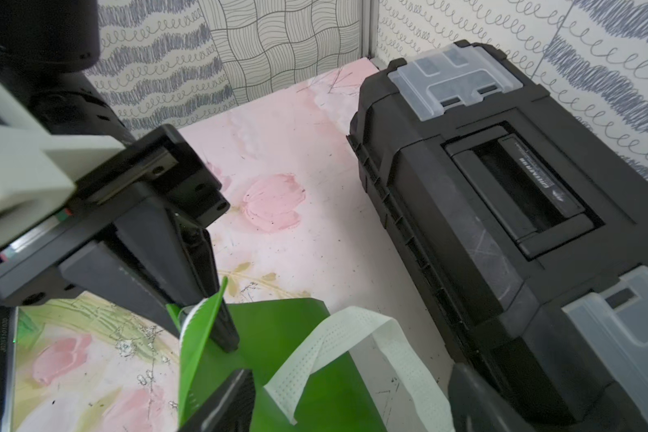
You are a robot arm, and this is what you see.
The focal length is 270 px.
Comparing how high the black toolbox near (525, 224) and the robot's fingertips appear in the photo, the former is higher.
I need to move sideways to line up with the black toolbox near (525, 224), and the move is 14.1 centimetres right.
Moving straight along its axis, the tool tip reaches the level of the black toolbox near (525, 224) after 13.7 centimetres.
